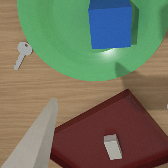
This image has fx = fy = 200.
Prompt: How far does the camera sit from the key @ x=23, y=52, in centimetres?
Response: Roughly 28.8cm.

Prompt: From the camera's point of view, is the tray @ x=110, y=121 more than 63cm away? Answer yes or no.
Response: No.

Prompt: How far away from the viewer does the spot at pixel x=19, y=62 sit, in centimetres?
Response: Roughly 29.9cm.

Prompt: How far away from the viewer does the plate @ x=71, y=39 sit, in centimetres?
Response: Roughly 26.9cm.

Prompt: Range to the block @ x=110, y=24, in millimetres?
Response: Roughly 207mm.

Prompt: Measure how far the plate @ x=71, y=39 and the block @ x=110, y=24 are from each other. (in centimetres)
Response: Roughly 7.6cm.

